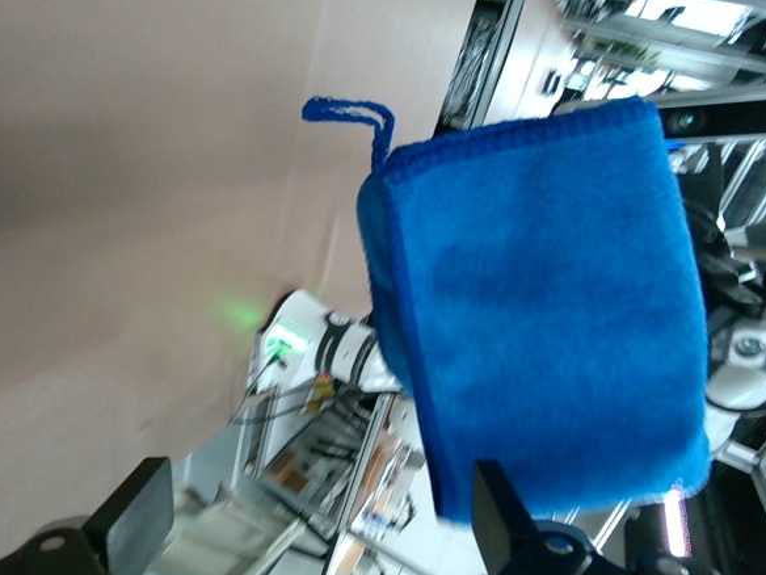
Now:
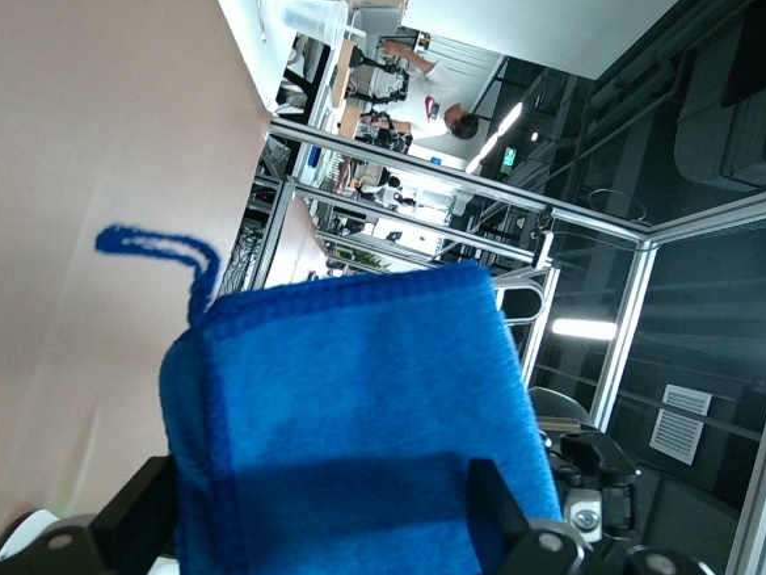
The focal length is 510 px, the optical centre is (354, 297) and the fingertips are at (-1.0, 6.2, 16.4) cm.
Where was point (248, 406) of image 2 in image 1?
[420, 234]
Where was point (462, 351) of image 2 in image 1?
[613, 186]
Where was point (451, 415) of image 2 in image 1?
[598, 244]
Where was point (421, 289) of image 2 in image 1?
[575, 130]
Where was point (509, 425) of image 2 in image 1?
[655, 254]
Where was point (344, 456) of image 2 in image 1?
[498, 275]
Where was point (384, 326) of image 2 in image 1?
[538, 166]
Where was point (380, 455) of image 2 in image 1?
[530, 275]
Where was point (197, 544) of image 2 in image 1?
[388, 328]
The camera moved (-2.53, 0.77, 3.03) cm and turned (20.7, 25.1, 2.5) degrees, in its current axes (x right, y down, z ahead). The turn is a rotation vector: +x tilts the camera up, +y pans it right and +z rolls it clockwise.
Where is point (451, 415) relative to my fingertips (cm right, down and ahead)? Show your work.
In image 1: (598, 244)
Lens distortion: small
With the camera's turn undone = (598, 244) rotated by (-20.7, -25.1, -2.5) degrees = (361, 425)
Disparity in x = 361 − 451 = -90 px
Pixels from centre = 361 − 354 = 7 px
Depth = (focal length × move right − pixels from centre × move ahead) ÷ disparity = (510 × (-2.53) − 7 × 3.03) ÷ (-90) = (-1290.3 − 21.21) ÷ (-90) = -1311.51 ÷ (-90) = 14.6 cm
Right of the camera = (x − centre x) × depth ÷ focal length = (451 − 354) × 14.6 ÷ 510 = 2.8 cm
Down from the camera = (y − centre y) × depth ÷ focal length = (415 − 297) × 14.6 ÷ 510 = 3.4 cm
From the fingertips = (right, down, depth) − fingertips = (2.8, 3.4, 14.6) − (-1.0, 6.2, 16.4) = (3.8, -2.8, -1.8) cm
Between the fingers? no
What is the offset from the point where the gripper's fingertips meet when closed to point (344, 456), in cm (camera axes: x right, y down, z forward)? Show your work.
In image 1: (498, 275)
Lens distortion: small
With the camera's turn undone = (498, 275) rotated by (-20.7, -25.1, -2.5) degrees = (272, 465)
Disparity in x = 272 − 344 = -72 px
Pixels from centre = 272 − 354 = -82 px
Depth = (focal length × move right − pixels from centre × move ahead) ÷ disparity = (510 × (-2.53) − (-82) × 3.03) ÷ (-72) = (-1290.3 − (-248.46)) ÷ (-72) = -1041.84 ÷ (-72) = 14.5 cm
Right of the camera = (x − centre x) × depth ÷ focal length = (344 − 354) × 14.5 ÷ 510 = -0.3 cm
Down from the camera = (y − centre y) × depth ÷ focal length = (456 − 297) × 14.5 ÷ 510 = 4.5 cm
From the fingertips = (right, down, depth) − fingertips = (-0.3, 4.5, 14.5) − (-1.0, 6.2, 16.4) = (0.7, -1.7, -1.9) cm
Between the fingers? no
